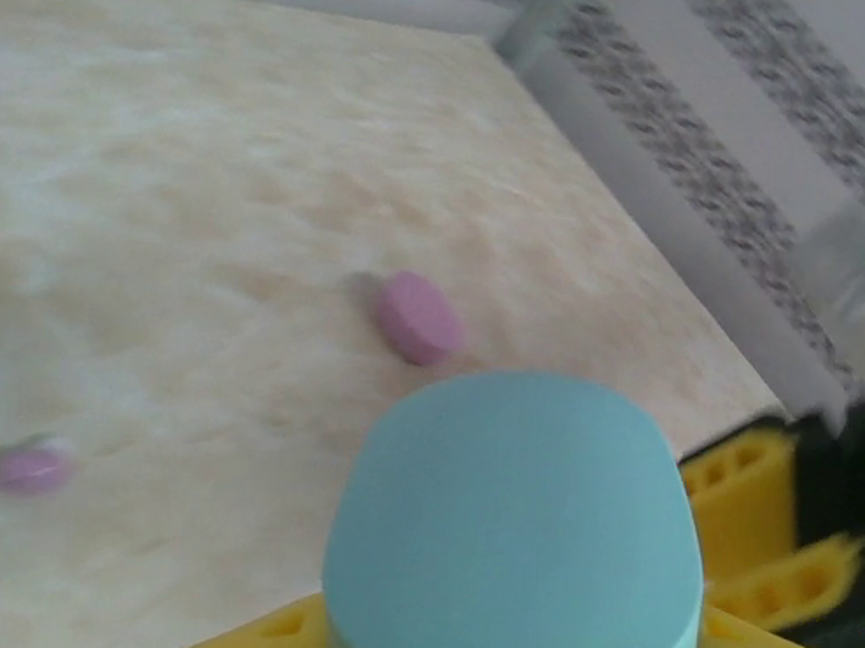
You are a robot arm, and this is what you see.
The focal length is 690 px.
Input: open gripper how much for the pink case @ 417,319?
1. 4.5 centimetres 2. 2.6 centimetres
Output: 1. 4.5 centimetres
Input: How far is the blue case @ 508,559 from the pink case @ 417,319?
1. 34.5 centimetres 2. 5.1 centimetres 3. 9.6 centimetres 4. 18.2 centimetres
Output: 1. 34.5 centimetres
